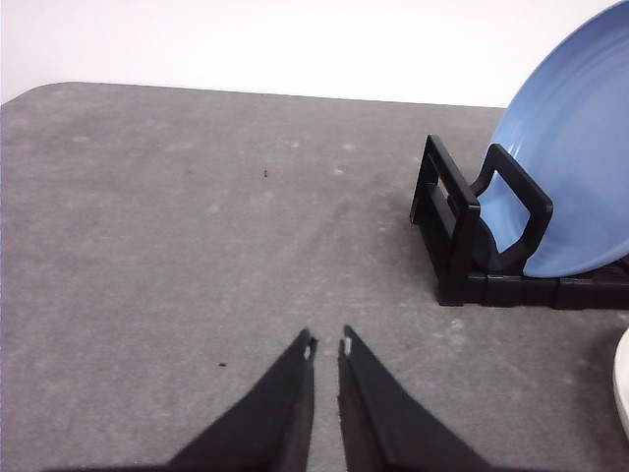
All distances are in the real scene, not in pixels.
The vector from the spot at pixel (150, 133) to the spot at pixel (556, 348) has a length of 47.8 centimeters.
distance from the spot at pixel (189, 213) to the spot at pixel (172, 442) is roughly 21.6 centimeters
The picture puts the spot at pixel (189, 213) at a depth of 38.9 centimeters.
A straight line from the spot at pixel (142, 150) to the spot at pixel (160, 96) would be 20.0 centimeters long.
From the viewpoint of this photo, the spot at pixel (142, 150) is 49.3 centimeters away.
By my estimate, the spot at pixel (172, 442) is 21.4 centimeters from the camera.
